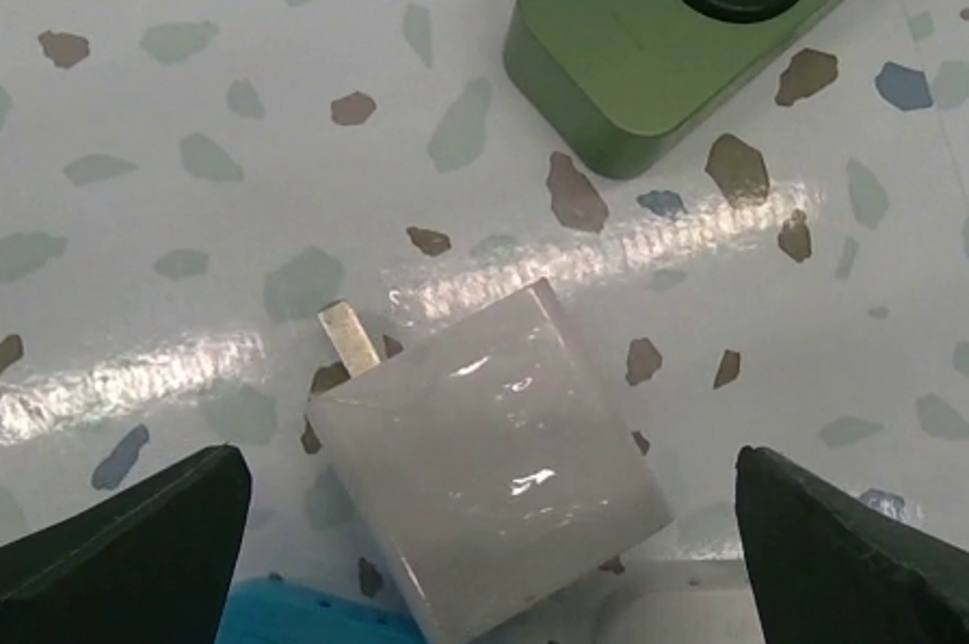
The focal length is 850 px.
Could you estimate how far the green power strip @ (619, 63) is from the camera? Tell me briefly.
=> Looks like 17.3 centimetres.
From the tips of the fingers, how far forward along the approach axis is the plug @ (485, 457)? Tell me briefly.
=> 0.8 centimetres along the approach axis.
From the wrist camera, does the green power strip @ (619, 63) show up left or right of the gripper? Tell me briefly.
=> Right, that's it.
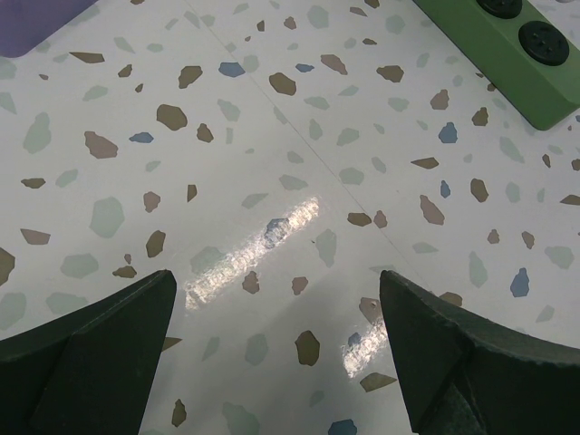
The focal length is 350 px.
Could you estimate how far the green power strip @ (542, 91) is from the camera? Tell me briefly.
=> Looks like 23.0 centimetres.
From the wrist camera, does the green power strip @ (542, 91) show up left or right of the gripper? Tell me briefly.
=> Right, that's it.
